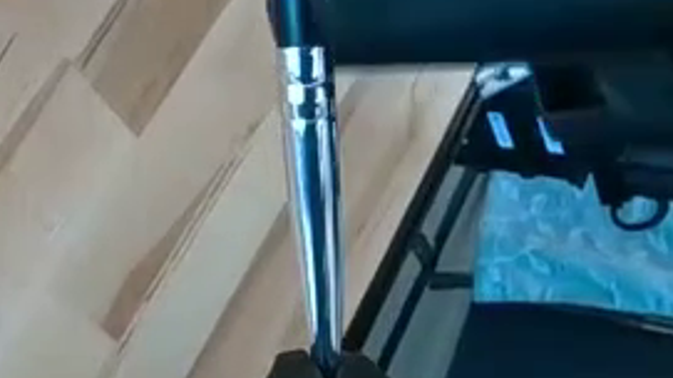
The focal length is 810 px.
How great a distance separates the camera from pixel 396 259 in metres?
0.461

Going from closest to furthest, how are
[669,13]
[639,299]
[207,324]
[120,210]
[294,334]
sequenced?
[669,13], [120,210], [207,324], [294,334], [639,299]

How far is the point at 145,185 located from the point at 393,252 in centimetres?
19.3

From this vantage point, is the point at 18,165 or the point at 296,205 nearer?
the point at 296,205

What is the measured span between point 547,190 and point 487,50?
2321 mm

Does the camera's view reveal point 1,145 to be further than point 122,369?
No

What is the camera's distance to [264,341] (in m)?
0.373

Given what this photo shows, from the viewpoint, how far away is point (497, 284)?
7.607 ft

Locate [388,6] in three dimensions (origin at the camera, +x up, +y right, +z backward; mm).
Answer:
(19, 5, -86)

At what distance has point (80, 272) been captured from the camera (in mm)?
280

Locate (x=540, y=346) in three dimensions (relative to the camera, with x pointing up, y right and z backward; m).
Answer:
(-0.434, 0.550, -2.229)

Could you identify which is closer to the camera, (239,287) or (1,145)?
(1,145)

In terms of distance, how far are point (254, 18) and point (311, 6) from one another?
0.255 metres

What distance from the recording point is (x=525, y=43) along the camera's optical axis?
0.293 feet

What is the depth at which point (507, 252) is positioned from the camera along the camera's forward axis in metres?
2.337

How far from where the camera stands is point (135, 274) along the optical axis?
0.989 feet

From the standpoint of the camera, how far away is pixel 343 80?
39.2cm

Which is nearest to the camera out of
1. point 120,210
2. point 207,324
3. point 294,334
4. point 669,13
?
point 669,13

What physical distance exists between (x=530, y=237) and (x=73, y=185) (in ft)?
7.028

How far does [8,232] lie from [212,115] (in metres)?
0.100

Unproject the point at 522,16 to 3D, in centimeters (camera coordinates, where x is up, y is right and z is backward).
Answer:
(1.7, 1.9, -8.6)

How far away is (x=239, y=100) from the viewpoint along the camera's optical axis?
1.105ft

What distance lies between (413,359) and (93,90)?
2.042m
